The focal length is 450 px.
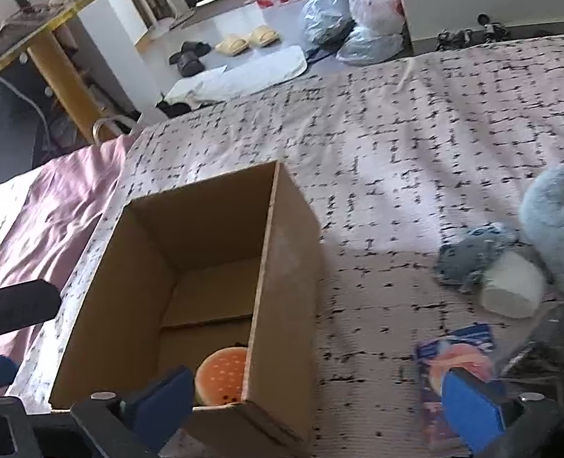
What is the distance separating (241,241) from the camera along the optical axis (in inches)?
15.50

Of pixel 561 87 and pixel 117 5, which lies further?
pixel 117 5

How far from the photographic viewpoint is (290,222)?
0.316 metres

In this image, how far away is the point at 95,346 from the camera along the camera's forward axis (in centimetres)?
30.5

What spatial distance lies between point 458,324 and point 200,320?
205 millimetres

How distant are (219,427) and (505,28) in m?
1.422

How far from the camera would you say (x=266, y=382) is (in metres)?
0.225

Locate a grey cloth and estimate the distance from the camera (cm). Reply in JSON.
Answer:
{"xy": [471, 254], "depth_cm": 29.9}

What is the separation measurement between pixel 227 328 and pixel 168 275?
9.0 cm

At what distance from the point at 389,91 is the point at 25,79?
121.1cm

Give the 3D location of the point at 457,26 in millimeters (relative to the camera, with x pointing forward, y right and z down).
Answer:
(1329, 571, -689)

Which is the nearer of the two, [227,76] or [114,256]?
[114,256]

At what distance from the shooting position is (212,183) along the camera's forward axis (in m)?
0.360

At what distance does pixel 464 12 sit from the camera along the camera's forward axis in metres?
1.289

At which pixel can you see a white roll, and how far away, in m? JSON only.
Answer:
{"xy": [511, 287], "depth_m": 0.264}

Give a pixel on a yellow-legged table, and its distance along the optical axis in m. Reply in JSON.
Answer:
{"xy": [28, 44], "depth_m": 0.697}

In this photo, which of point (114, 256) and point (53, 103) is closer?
point (114, 256)

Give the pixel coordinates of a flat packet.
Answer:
(448, 361)

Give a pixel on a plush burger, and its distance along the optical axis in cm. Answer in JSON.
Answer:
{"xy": [222, 376], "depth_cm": 26.1}

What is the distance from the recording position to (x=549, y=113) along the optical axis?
0.406 m

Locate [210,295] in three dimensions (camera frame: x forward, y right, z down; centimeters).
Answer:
(39.0, -6.2, 5.8)

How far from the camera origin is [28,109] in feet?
4.103
